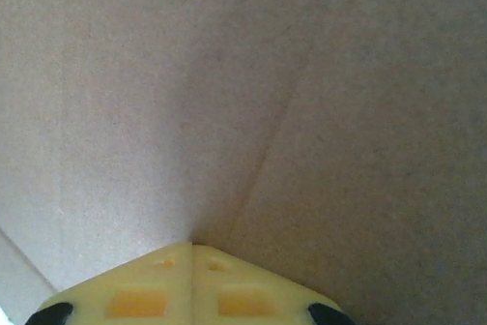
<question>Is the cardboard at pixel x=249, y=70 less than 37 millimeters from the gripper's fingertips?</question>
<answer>No</answer>
